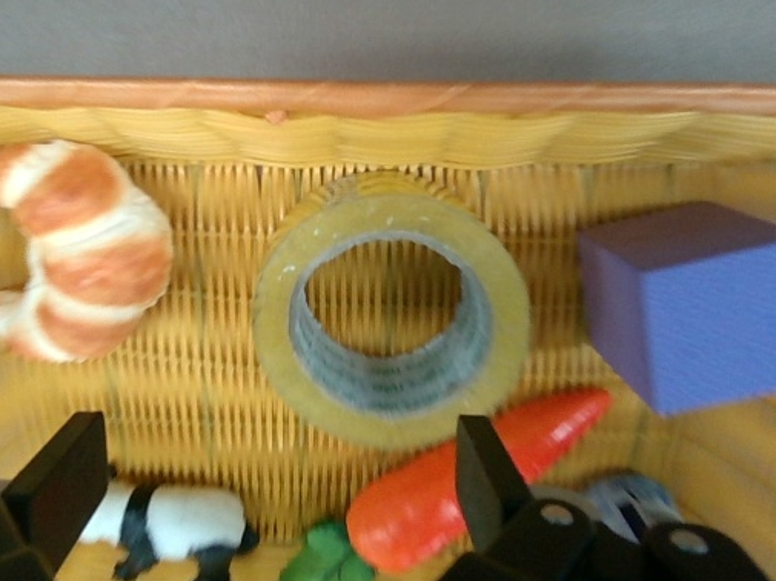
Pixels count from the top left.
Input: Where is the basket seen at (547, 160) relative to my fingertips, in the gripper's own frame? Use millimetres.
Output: 111 mm right; 82 mm up; 104 mm forward
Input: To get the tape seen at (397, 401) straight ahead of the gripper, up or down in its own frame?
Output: down
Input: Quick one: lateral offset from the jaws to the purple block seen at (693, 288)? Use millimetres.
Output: 147 mm right
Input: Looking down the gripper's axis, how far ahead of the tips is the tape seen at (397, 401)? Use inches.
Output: approximately 3.7 in
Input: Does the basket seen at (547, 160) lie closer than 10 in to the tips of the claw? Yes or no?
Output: yes
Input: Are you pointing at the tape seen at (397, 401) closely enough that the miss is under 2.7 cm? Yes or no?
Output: no
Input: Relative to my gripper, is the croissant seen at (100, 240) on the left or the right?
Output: left
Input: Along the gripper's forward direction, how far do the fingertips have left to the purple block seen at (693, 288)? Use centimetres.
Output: approximately 5.5 cm
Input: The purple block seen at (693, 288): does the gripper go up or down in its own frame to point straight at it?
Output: up
